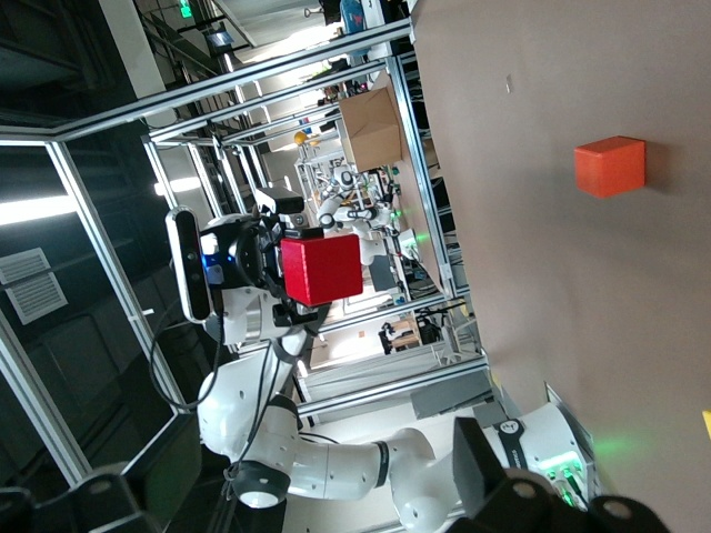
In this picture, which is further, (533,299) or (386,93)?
(386,93)

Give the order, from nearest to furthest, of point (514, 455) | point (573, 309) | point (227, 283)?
point (227, 283) < point (573, 309) < point (514, 455)

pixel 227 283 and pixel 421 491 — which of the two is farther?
pixel 421 491

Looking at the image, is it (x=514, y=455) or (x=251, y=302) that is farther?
(x=514, y=455)

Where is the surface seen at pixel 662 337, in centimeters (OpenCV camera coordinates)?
(34.6, 7.8, 48.4)

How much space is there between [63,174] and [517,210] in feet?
4.369

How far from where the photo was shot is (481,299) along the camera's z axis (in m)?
1.358

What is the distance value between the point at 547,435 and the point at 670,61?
2.319 feet

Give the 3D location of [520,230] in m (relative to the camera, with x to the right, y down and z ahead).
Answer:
(0.319, -0.075, 0.844)

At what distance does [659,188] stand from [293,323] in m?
0.403

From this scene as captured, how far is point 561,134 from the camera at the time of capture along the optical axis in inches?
22.96

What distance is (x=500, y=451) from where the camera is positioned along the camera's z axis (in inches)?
33.66

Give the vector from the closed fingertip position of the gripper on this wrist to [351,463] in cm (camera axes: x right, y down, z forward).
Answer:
(-0.4, 35.3, 74.1)

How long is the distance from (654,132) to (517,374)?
2.920 ft

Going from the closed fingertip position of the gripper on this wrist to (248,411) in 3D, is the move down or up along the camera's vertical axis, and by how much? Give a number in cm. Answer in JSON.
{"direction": "down", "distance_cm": 14.5}

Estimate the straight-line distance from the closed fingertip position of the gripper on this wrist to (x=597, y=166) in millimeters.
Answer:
411

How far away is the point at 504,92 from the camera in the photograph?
28.61 inches

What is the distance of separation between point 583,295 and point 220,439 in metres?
0.581

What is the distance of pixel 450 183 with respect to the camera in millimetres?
1323

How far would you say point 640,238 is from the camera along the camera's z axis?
476 mm

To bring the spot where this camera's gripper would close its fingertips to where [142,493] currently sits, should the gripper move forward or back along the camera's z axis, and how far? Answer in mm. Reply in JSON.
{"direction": "back", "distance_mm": 51}

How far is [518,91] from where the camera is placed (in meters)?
0.679

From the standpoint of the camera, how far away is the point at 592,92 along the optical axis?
0.488 meters

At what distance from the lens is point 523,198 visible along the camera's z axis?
779mm

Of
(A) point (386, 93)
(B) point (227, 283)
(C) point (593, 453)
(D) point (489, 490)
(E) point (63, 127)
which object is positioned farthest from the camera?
(A) point (386, 93)

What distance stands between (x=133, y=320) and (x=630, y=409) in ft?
4.702

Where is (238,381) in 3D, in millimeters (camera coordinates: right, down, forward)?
(-171, 161, 612)
